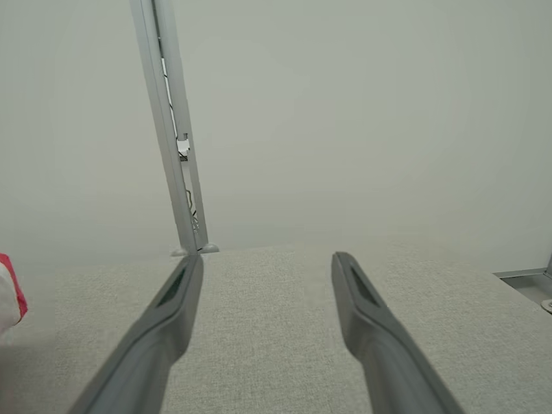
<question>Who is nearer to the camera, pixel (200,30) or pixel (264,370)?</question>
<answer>Pixel (264,370) is nearer.</answer>
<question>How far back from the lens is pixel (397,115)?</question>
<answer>Roughly 0.72 m.</answer>
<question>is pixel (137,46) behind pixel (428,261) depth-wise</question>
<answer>Yes.</answer>
